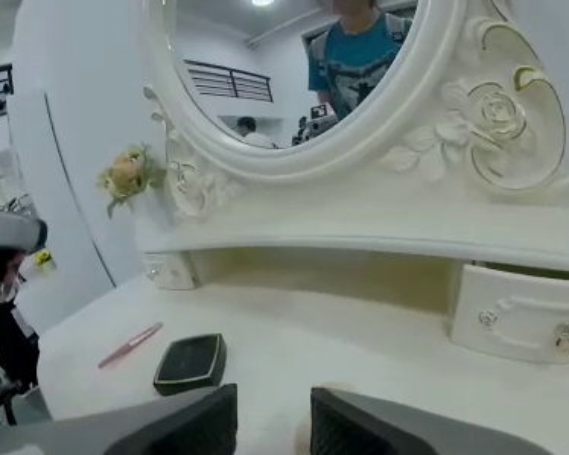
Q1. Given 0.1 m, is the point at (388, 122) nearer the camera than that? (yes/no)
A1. No.

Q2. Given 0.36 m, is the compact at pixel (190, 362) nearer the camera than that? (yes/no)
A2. Yes.

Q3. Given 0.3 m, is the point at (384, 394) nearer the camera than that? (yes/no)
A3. Yes.

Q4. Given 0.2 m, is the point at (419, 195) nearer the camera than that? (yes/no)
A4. No.

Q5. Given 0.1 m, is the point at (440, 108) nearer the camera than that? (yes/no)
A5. No.

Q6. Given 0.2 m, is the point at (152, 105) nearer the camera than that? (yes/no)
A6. No.

